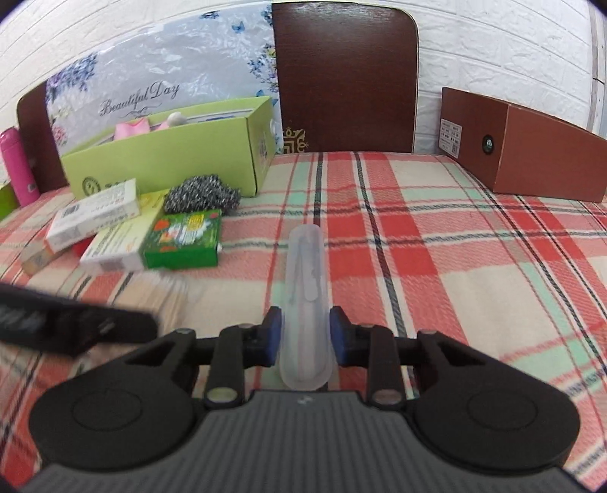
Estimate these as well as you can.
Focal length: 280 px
Operator: What's the z-distance of the translucent plastic case located at (305, 288) from the camera?
a. 32.0 cm
b. 148.7 cm
c. 14.8 cm
d. 68.9 cm
Robot: c
Operator: closer to camera: the point at (463, 286) or the point at (346, 97)?
a. the point at (463, 286)
b. the point at (346, 97)
Robot: a
Operator: Between the point at (178, 215) and the plaid cloth located at (436, 266), which is at greater depth?
a. the point at (178, 215)
b. the plaid cloth located at (436, 266)
Robot: a
